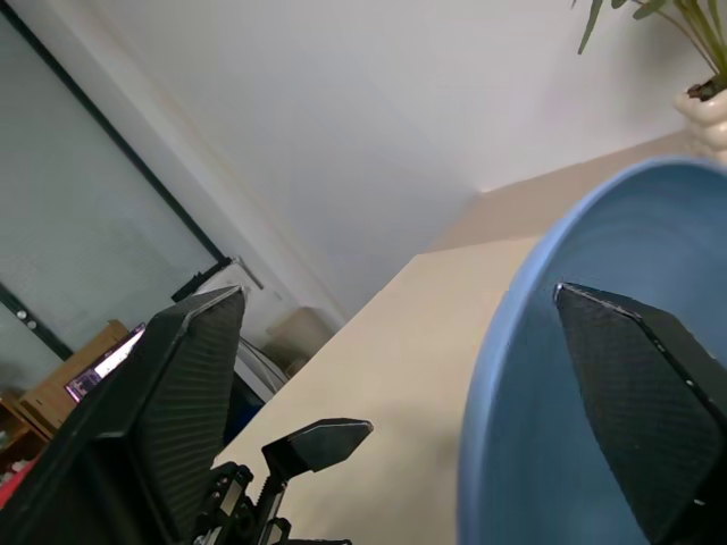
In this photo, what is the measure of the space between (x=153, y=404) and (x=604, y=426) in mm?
78

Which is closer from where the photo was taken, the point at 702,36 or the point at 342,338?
the point at 702,36

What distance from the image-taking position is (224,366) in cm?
8.6

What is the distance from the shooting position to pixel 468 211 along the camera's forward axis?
0.835 m

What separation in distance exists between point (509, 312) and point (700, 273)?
0.094 meters

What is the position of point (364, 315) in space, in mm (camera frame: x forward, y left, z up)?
(750, -10, -72)

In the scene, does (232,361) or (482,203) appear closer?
(232,361)

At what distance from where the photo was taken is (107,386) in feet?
0.200

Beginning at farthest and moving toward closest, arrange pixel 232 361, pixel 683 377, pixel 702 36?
pixel 702 36, pixel 232 361, pixel 683 377

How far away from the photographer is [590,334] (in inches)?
3.44

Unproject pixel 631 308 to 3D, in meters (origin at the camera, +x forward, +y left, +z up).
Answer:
(0.077, -0.047, -0.006)

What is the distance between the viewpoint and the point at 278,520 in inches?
10.02

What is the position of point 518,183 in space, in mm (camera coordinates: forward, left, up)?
(791, -284, 157)

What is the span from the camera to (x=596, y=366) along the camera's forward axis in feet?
0.279

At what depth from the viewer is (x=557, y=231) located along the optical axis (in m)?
0.103

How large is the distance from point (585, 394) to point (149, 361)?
8.1cm

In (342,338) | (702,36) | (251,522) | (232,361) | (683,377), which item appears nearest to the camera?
(683,377)

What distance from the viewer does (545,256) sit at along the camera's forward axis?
0.097 meters

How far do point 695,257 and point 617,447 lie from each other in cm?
9.5

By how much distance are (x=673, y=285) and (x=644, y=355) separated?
9.1cm

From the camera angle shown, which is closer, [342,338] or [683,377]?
[683,377]

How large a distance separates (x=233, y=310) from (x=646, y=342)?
0.245ft

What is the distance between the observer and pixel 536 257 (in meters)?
0.098
